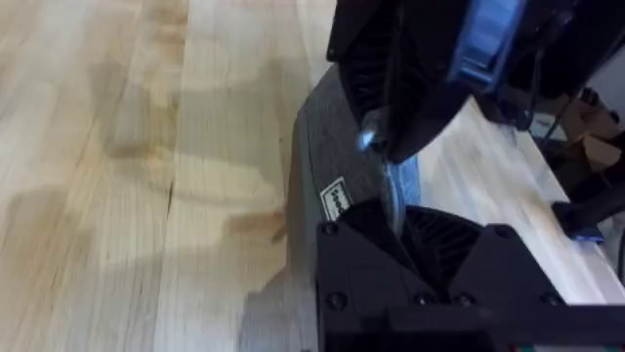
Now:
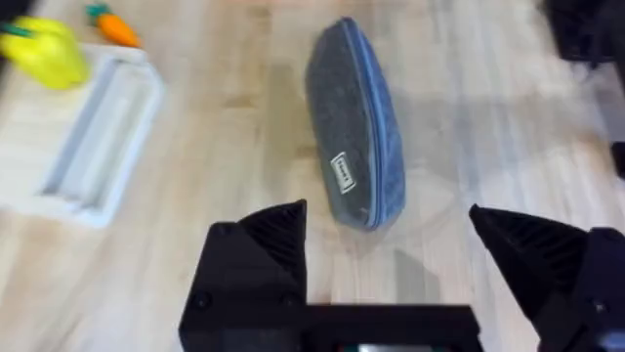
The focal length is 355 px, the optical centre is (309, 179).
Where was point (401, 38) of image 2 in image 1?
hidden
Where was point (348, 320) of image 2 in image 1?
on the gripper
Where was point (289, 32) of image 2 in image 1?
[208, 68]
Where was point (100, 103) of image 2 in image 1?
out of view
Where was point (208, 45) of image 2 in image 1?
[84, 72]
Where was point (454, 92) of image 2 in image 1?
hidden
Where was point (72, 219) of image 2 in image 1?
out of view
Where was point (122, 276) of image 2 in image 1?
out of view
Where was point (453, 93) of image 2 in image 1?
hidden
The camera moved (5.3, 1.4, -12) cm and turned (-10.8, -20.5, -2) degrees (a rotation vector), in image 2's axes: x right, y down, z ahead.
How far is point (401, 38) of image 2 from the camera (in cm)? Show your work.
Match in image 1: hidden, so can't triangulate
Depth by eye ≈ 44.0 cm
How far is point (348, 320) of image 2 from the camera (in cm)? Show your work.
Match in image 1: it moves with the camera, so can't triangulate
Depth by eye ≈ 9.5 cm
